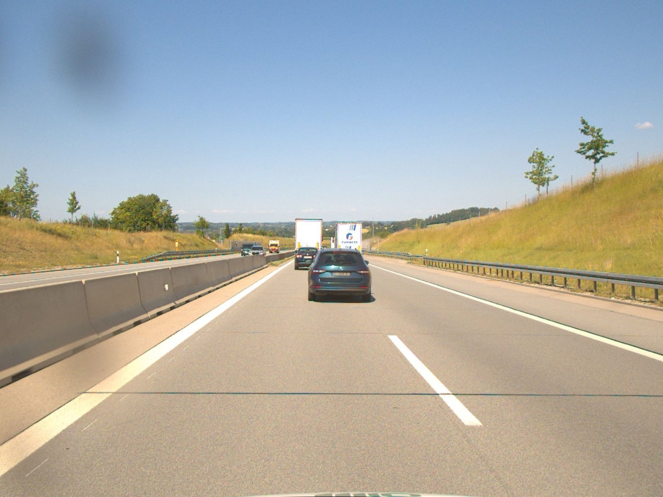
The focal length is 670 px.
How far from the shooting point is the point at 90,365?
8.86 metres

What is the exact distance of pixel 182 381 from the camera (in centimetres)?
773

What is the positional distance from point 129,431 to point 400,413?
2421mm

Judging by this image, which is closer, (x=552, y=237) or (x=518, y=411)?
(x=518, y=411)

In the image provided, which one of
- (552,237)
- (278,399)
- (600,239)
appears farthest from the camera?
(552,237)

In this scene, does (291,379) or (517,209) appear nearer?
(291,379)

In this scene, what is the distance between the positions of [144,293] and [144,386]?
7614 millimetres

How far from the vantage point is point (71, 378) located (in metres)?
7.96

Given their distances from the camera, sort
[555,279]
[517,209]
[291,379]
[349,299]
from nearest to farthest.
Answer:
1. [291,379]
2. [349,299]
3. [555,279]
4. [517,209]

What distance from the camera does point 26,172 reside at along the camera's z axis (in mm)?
57213

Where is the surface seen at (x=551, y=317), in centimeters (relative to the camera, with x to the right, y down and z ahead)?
(500, 149, 1523)

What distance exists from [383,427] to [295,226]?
189ft

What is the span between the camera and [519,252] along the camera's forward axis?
4066cm

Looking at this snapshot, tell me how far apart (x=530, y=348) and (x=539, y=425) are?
4564 millimetres

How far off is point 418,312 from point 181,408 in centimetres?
1024

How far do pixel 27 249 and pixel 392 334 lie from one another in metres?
44.9

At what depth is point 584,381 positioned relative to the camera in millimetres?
7864

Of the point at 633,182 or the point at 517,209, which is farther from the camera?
the point at 517,209

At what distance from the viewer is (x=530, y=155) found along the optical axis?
2223 inches

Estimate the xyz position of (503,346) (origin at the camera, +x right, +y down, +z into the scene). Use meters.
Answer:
(2.69, 1.47, 10.49)

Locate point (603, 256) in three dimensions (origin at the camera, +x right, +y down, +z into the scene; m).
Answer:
(11.68, 0.31, 28.78)

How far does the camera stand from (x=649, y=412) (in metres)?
6.37

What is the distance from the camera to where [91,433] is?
5.51 metres
